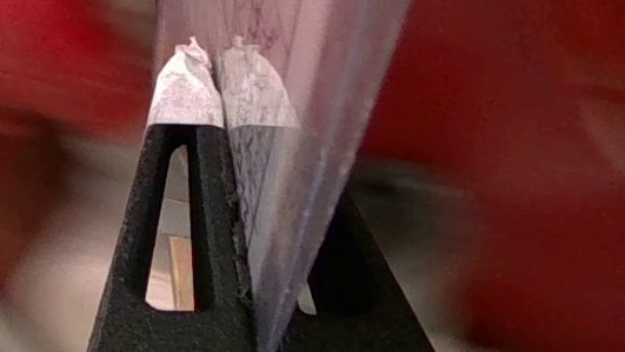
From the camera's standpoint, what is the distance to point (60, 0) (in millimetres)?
296

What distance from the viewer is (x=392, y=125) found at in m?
0.441

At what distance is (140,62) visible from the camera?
1.036ft

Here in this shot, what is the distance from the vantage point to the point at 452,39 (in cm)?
39.2
